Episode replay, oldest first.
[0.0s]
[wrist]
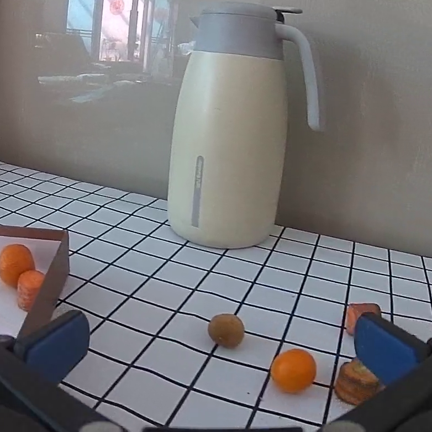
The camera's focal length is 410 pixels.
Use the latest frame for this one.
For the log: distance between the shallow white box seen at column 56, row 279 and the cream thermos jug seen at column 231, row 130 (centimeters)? 22.8
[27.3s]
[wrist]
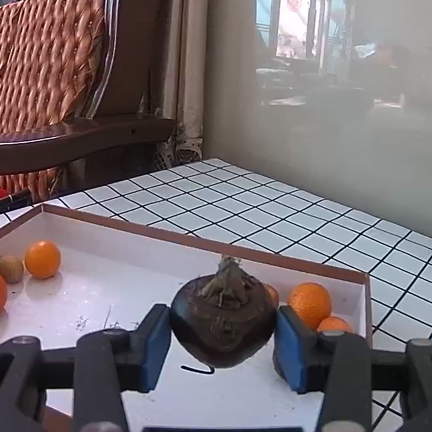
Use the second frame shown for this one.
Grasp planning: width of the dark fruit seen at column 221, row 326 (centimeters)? 3.6
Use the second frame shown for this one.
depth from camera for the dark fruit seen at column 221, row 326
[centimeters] 13.3
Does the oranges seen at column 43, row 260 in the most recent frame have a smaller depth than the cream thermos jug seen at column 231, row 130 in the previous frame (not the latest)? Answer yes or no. yes
